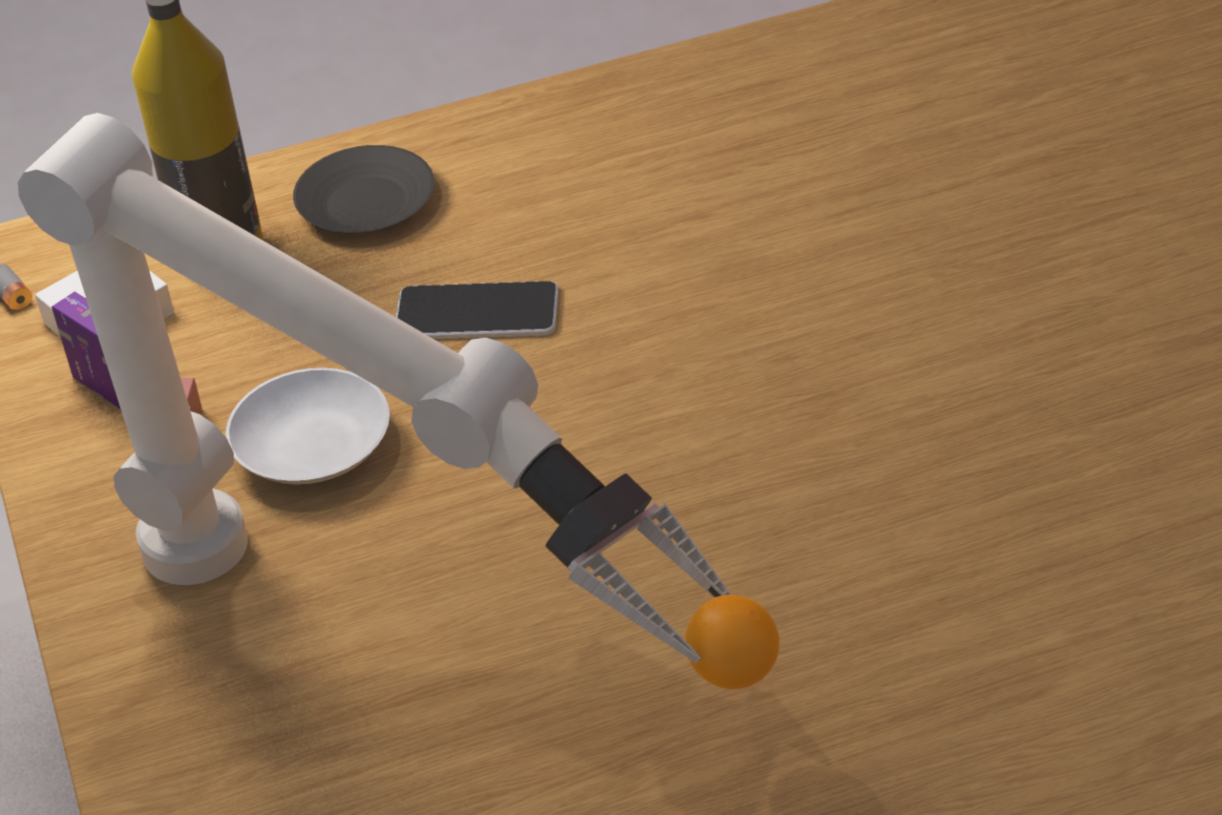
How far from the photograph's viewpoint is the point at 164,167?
2.418m

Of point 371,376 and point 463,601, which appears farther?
point 463,601

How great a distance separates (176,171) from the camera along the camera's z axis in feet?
7.919

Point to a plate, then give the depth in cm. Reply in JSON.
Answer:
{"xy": [363, 188], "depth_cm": 259.8}

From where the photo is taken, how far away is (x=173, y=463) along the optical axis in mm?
2130

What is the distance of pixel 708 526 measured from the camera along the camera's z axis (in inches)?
86.92

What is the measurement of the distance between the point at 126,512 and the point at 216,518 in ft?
0.390

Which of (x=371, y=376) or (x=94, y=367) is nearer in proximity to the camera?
(x=371, y=376)

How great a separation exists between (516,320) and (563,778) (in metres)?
0.558

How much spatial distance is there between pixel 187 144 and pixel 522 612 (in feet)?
1.920

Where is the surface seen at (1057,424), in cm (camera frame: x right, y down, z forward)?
(40.1, 1.5, 226.8)

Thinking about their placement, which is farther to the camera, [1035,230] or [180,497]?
[1035,230]

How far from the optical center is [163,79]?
7.700ft

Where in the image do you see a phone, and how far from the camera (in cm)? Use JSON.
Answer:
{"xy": [480, 309], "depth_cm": 243.5}

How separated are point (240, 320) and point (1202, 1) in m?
1.097

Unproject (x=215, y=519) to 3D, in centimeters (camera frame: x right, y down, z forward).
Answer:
(-34.5, 9.8, 220.1)

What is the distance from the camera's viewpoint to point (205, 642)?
2.152m

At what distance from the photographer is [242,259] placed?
6.401 feet

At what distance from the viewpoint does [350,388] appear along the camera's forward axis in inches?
92.35
